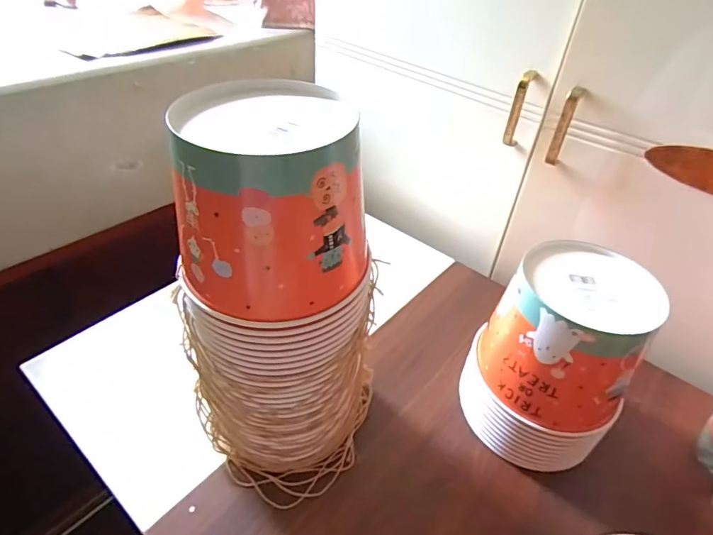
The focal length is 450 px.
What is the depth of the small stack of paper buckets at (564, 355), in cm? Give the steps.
Edge pixels: (609, 249), (505, 460)
Actual size ≈ 25.2 cm
Apparent size = √((609 - 505)² + (460 - 249)²) = 235 px
Depth = focal length × actual size / apparent size = 450 × 25.2 / 235 = 48.3 cm
